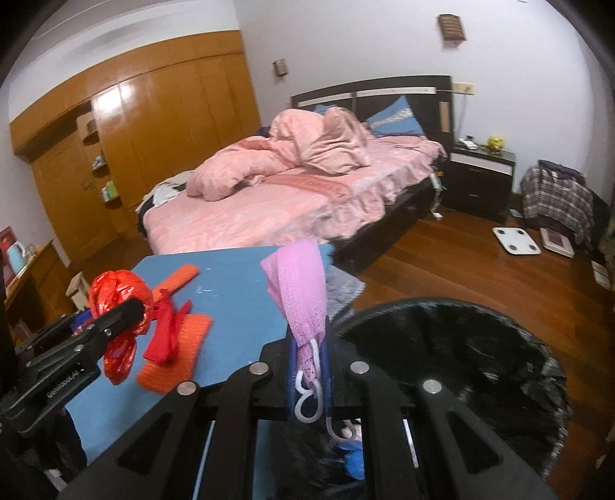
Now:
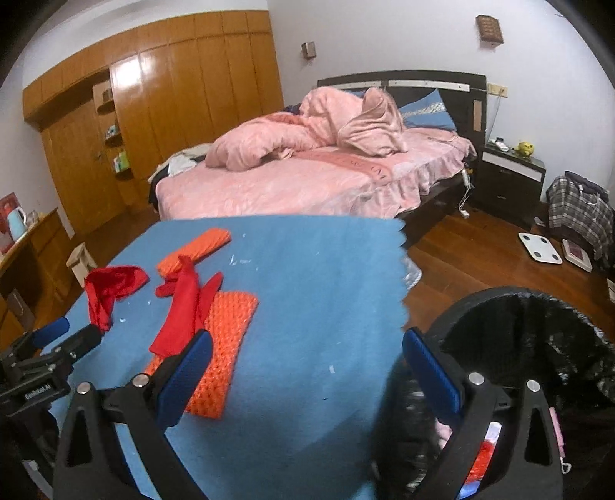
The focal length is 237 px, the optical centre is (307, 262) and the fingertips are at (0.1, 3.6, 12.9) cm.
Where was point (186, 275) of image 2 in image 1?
[165, 304]
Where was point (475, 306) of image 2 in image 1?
[370, 318]
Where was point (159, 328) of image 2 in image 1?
[149, 341]
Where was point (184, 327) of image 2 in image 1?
[164, 340]
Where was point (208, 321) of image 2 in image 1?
[179, 336]
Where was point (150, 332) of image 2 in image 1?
[143, 344]
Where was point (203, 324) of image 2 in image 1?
[176, 338]
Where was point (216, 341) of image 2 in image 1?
[183, 349]
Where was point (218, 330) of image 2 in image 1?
[184, 341]
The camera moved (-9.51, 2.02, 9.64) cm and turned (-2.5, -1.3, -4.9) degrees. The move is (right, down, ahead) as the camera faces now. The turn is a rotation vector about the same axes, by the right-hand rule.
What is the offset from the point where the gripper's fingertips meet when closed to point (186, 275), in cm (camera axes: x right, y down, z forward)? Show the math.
Same point in image 1: (165, 304)
Lens distortion: too large to triangulate
Depth ≈ 25.6 cm
Right of the camera ≈ -14.5 cm
Down from the camera ≈ 1.6 cm
Offset = (right, down, depth) - fingertips = (-14.5, 1.6, 25.6) - (0.1, 3.6, 12.9) = (-14.6, -2.0, 12.7) cm
Would closing now pinch that exact spot? no
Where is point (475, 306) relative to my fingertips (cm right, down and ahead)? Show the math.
Same point in image 1: (370, 318)
Lens distortion: too large to triangulate
Depth ≈ 19.9 cm
Right of the camera ≈ 17.6 cm
Down from the camera ≈ 4.6 cm
Offset = (right, down, depth) - fingertips = (17.6, 4.6, 19.9) - (0.1, 3.6, 12.9) = (17.5, 1.0, 7.0) cm
Would closing now pinch that exact spot? no
